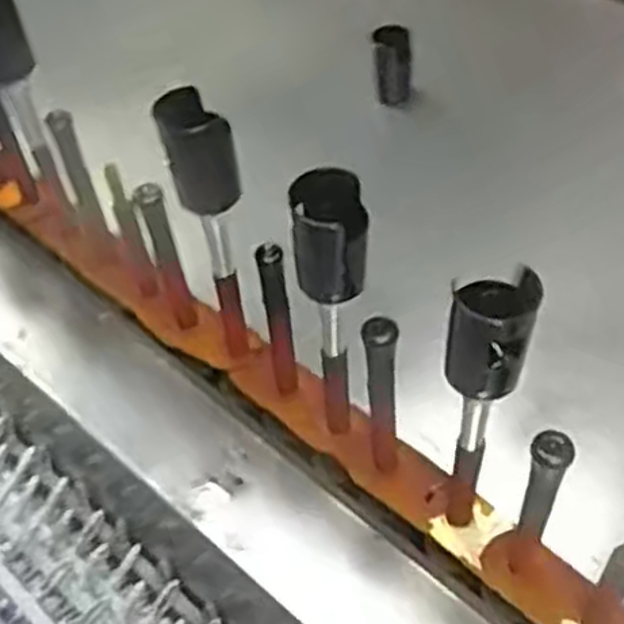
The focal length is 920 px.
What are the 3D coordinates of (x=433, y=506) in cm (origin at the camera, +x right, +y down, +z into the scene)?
(8.1, 13.0, 60.7)

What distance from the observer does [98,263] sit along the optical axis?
76.8cm

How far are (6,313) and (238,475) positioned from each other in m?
0.256

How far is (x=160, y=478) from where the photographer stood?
66.8cm

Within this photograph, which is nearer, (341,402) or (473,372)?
(473,372)

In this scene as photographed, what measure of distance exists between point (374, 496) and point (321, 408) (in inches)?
3.05

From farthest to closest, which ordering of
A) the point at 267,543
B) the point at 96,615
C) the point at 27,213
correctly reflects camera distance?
the point at 27,213
the point at 96,615
the point at 267,543

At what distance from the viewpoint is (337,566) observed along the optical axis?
647mm

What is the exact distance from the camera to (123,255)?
765 mm

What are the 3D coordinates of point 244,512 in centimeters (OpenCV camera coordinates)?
(-4.7, 14.1, 64.6)

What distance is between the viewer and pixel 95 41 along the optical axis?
45.24 inches

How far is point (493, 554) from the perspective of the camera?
580mm

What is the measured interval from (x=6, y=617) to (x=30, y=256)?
0.304m

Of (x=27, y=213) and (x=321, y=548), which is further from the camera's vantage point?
(x=27, y=213)

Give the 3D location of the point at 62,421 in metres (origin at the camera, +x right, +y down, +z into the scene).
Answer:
(-0.212, 0.094, 0.800)

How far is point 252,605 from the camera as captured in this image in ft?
2.455

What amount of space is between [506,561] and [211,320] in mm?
295

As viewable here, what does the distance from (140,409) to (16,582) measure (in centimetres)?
17.3

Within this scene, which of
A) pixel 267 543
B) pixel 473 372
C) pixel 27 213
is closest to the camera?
pixel 473 372

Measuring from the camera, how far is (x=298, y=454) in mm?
680

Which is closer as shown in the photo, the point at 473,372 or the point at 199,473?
the point at 473,372

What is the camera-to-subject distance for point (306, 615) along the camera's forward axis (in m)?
0.610

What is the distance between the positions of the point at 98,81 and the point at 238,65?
0.171m
